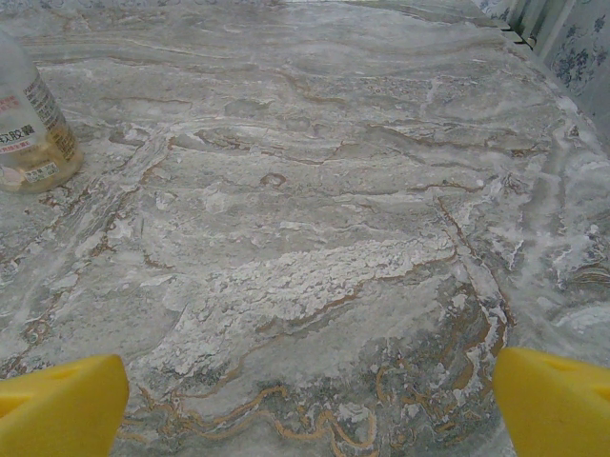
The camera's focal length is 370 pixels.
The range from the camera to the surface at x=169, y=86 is 28.3 cm.
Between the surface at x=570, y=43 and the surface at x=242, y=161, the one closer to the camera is the surface at x=242, y=161.
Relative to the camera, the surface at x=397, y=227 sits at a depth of 20.0 cm.
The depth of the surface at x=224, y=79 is 29.0 cm.
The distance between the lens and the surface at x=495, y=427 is 14.0 cm.
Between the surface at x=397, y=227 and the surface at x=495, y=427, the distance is 10.0 cm.
